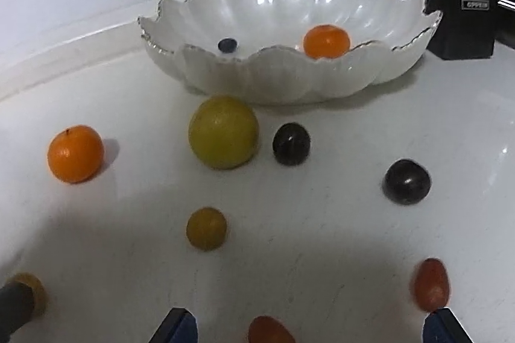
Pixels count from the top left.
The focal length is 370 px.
Need to know the nearer one: the small orange mandarin at column 75, row 155 or the scalloped white bowl at column 389, row 30. -> small orange mandarin
Could you tell me whether the blueberry at column 292, row 141 would fit into a gap 1 centimeter wide? (Y/N) -> N
